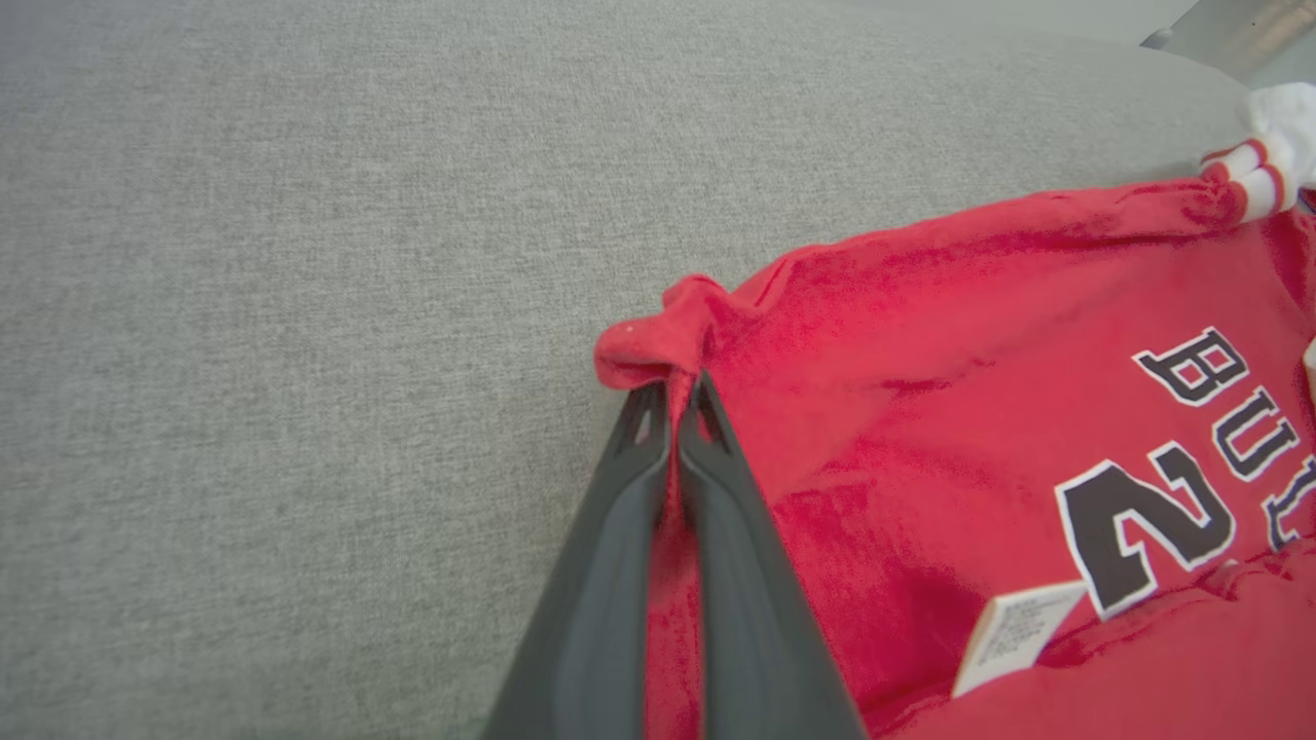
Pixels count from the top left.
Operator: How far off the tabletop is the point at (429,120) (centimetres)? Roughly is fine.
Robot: 0 centimeters.
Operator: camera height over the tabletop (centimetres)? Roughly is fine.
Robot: 13 centimeters.
